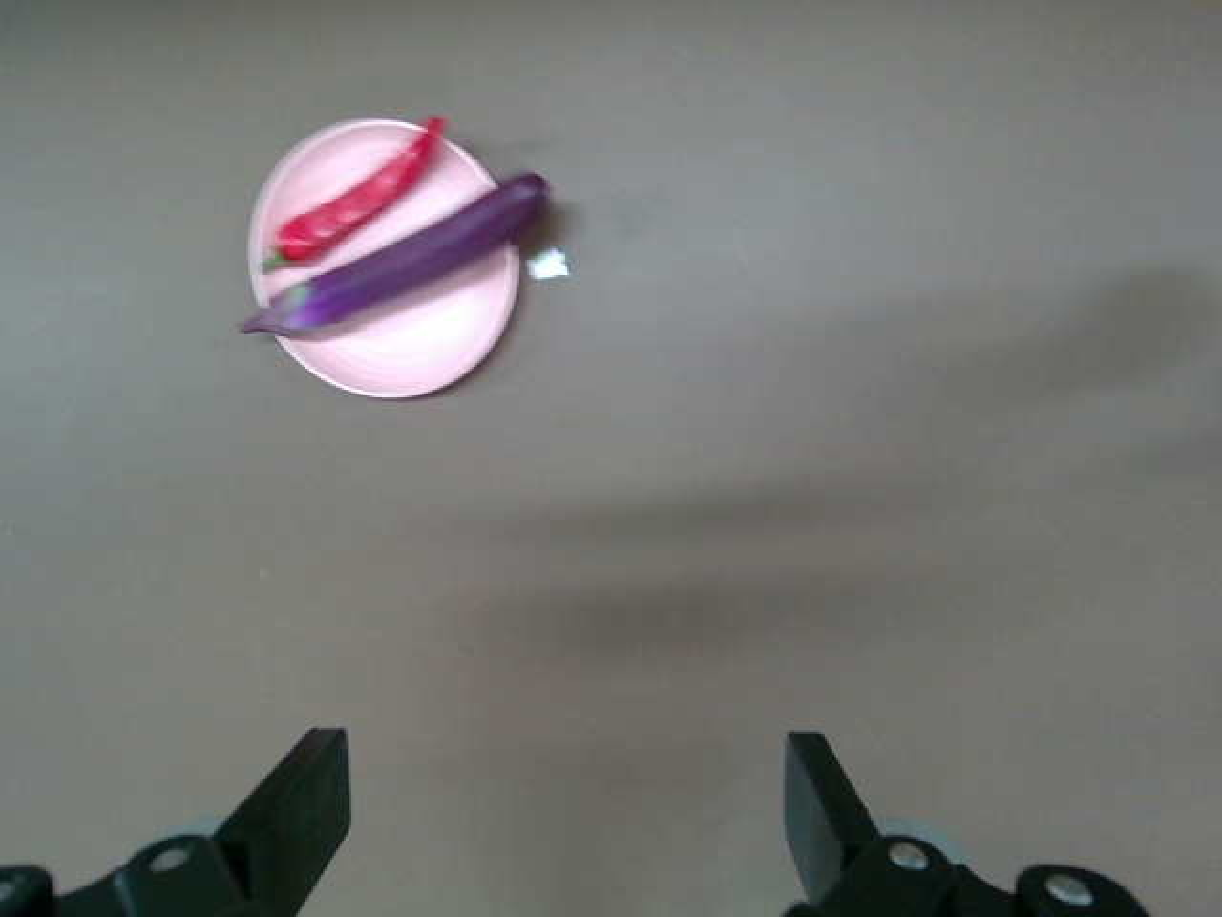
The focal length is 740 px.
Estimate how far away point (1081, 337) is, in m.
0.529
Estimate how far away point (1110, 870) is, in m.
0.598
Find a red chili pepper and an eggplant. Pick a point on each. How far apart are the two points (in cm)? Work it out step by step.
Red chili pepper: pixel (312, 234), depth ≈ 53.1 cm
Eggplant: pixel (325, 300), depth ≈ 52.0 cm
Offset across the image ≈ 5.3 cm
Depth offset = 53.1 - 52.0 = 1.1 cm
Total distance = sqrt(offset across the image^2 + depth offset^2) = sqrt(5.3^2 + 1.1^2) = 5.4 cm
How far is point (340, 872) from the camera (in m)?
0.657
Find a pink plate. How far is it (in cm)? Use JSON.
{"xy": [434, 333], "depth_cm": 56.3}
